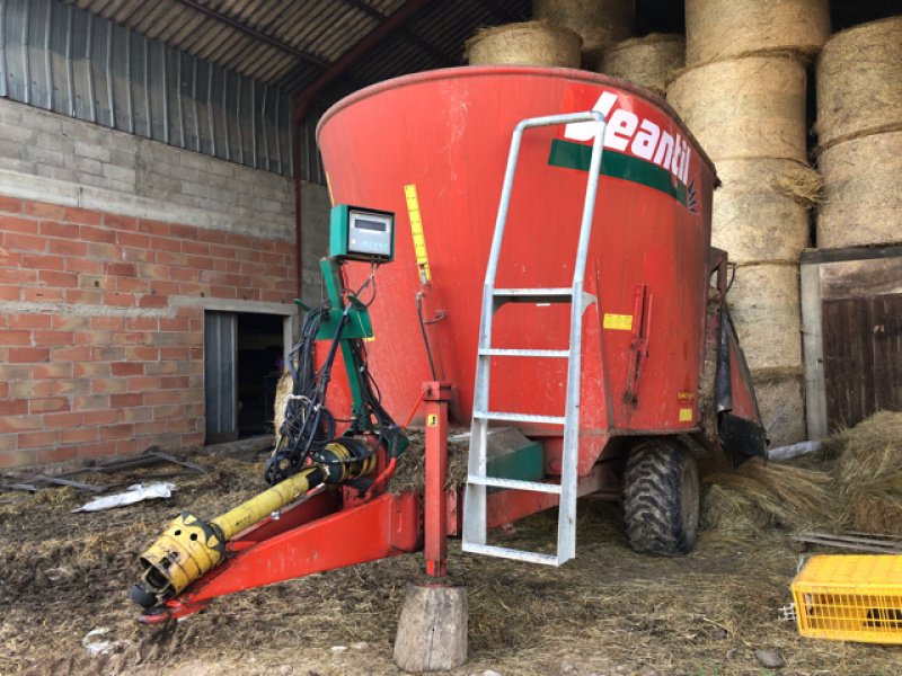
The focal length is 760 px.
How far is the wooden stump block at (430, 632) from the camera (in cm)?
267.8
